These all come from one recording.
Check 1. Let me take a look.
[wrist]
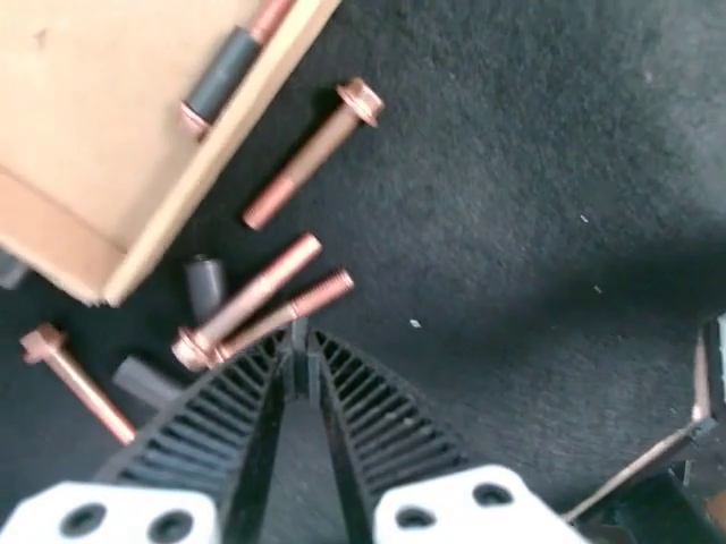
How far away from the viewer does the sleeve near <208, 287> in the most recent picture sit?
21.8 cm
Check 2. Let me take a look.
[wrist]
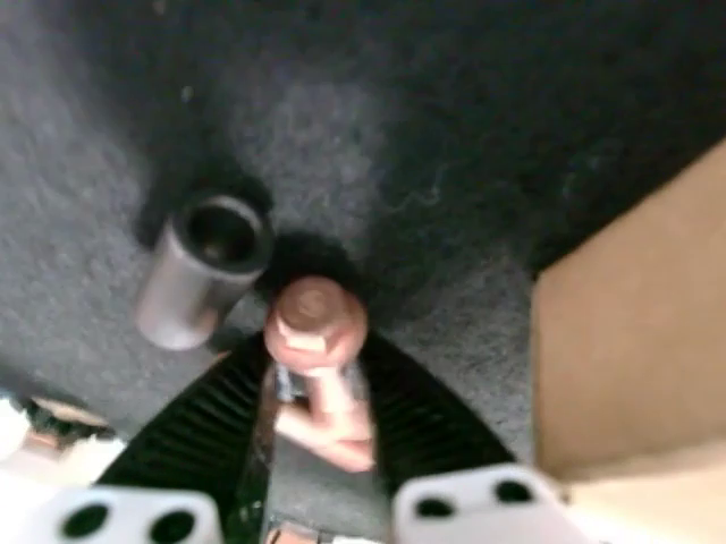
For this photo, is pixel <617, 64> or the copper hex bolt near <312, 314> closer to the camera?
pixel <617, 64>
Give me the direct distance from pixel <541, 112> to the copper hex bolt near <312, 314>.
5.4 cm
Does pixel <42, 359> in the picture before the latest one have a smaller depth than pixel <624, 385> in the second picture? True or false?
false
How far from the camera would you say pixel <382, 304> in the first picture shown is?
22.1 cm
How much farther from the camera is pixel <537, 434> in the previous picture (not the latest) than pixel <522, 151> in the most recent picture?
15.9 cm
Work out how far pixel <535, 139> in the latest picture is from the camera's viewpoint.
7.2 cm
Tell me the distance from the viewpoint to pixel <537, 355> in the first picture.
22.5 cm
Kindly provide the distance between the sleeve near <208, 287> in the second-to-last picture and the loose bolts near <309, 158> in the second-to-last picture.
7.0 cm
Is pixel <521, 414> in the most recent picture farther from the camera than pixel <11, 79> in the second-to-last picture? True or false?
false
